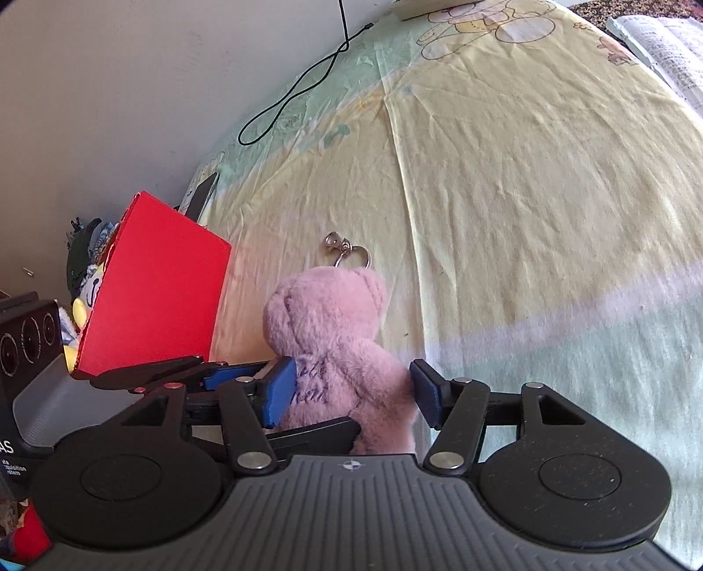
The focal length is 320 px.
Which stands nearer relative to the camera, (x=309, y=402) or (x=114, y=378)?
(x=309, y=402)

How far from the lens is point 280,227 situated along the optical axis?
31.0 cm

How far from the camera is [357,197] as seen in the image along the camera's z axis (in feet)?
0.825

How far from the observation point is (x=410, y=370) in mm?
130

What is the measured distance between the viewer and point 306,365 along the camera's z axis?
0.441 feet

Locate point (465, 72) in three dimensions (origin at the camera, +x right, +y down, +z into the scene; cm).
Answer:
(10.0, -19.0, 23.6)

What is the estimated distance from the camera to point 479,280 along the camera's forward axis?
16.1 centimetres

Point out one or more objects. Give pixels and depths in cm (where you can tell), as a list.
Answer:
- red box (158, 299): 26.9 cm
- metal keyring clasp (346, 250)
- yellow-green sheet (527, 197): 15.9 cm

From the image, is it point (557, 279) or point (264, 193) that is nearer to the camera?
point (557, 279)

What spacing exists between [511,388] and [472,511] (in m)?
0.100

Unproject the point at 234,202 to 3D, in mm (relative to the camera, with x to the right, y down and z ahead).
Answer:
(-163, -113, 420)

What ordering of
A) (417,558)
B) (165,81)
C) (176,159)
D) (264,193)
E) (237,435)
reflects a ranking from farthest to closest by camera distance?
(176,159) → (165,81) → (264,193) → (237,435) → (417,558)

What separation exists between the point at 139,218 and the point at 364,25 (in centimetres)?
48.8

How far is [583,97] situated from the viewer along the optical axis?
0.152 m

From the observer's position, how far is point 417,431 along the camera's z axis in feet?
0.443

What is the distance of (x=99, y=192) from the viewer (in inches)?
29.92

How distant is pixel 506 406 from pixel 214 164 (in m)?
0.671

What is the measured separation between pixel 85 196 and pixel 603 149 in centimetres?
120.7
